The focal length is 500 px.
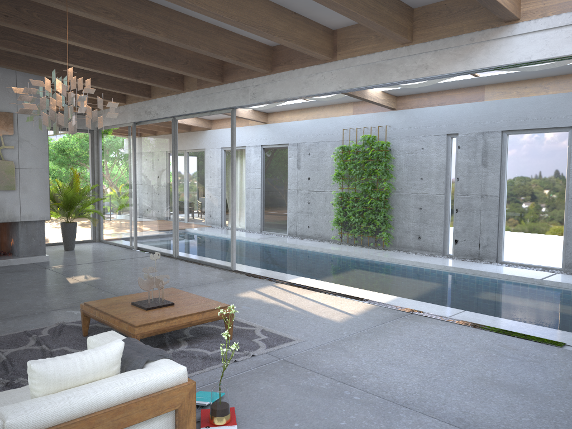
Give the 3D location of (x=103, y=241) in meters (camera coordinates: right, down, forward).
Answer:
(-4.36, 0.63, 11.85)

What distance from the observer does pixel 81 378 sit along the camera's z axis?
2.58m

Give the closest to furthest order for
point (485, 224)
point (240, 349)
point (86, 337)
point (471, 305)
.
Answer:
point (240, 349) → point (86, 337) → point (471, 305) → point (485, 224)

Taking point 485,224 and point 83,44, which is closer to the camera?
point 83,44

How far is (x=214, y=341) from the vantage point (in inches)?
188

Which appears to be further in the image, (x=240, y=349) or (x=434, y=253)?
(x=434, y=253)

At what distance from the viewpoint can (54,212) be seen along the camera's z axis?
11.1m

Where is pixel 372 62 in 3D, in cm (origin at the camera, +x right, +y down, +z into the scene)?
(106, -185, 605)

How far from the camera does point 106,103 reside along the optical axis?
11.2 metres

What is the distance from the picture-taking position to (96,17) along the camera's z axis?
216 inches

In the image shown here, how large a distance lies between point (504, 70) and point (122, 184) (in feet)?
26.2

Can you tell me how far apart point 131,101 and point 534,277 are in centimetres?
836

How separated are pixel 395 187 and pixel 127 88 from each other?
589cm

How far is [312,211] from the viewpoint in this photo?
41.6 feet

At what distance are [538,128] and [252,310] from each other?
619 cm

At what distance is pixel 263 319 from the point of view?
5558 millimetres

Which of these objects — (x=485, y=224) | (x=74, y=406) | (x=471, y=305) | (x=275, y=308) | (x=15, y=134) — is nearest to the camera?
(x=74, y=406)

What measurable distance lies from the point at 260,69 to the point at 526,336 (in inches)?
192

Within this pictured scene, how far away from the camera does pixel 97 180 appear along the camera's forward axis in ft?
39.0

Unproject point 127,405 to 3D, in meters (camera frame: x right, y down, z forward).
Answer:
(-0.82, 0.99, 2.56)

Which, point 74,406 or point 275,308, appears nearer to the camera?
point 74,406

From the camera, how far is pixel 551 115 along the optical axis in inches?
337

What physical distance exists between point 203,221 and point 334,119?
4712 mm
